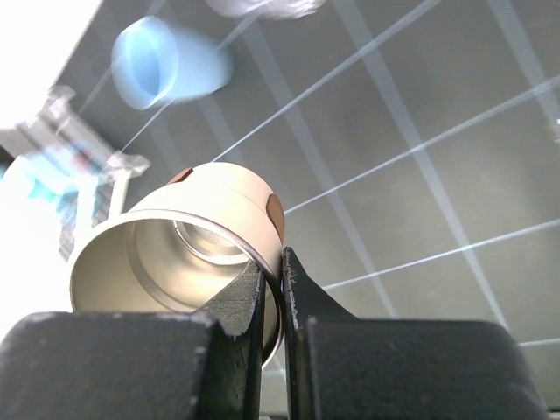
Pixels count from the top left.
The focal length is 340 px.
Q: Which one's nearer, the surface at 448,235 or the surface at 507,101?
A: the surface at 507,101
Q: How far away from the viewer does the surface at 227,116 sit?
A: 17.6 in
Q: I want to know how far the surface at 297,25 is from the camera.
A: 14.4 in
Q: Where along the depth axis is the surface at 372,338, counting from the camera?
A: 1.3 in
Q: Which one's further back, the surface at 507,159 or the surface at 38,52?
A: the surface at 38,52
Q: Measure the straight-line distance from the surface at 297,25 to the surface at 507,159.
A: 9.7 in
